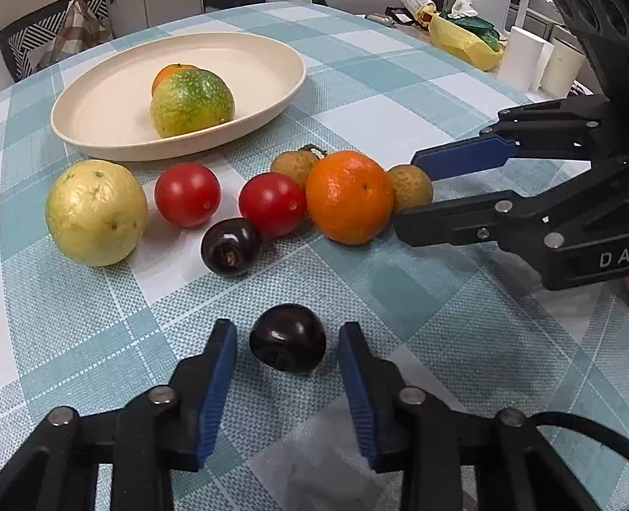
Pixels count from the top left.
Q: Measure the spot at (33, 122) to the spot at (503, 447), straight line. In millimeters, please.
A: 374 mm.
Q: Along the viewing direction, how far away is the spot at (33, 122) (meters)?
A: 0.217 m.
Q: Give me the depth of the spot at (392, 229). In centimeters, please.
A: 17.1 cm.
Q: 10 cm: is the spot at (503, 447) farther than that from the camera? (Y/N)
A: N.
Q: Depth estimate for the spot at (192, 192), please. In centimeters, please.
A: 14.3 cm.
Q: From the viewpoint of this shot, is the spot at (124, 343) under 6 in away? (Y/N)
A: Y.
